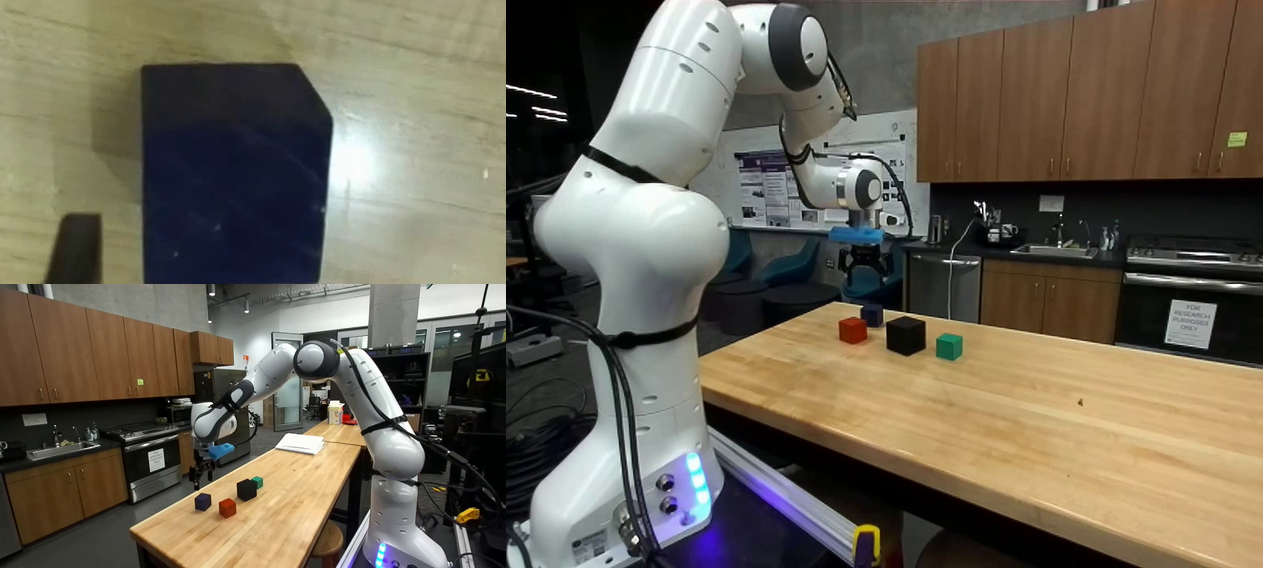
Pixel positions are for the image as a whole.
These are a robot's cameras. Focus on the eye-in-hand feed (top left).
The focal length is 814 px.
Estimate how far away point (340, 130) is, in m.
0.268
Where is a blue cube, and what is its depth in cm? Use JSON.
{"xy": [234, 187], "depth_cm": 22.0}
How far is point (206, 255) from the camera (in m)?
0.227
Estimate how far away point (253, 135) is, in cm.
21.5
